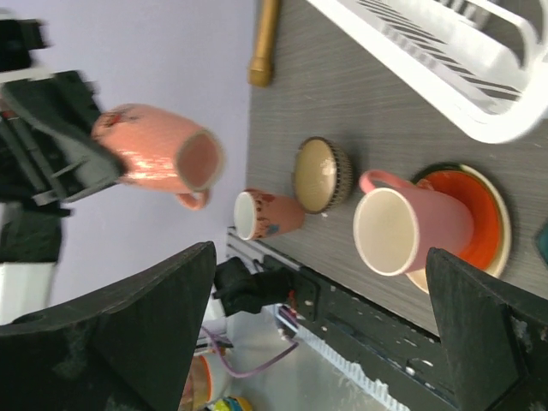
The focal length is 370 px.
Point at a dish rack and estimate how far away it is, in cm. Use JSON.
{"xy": [488, 90], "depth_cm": 28.0}
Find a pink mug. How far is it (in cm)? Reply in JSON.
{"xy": [425, 223], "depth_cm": 32.1}
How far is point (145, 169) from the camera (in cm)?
26.4
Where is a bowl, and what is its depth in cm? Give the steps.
Location: (322, 170)
Edges: (323, 139), (323, 211)
Apparent size = 211 − 139 = 72 px
Real size ≈ 10.2 cm
Distance = focal length × real size ÷ apparent size = 370 × 10.2 ÷ 72 = 52.4 cm
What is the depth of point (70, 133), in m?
0.28
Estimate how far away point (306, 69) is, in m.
0.65
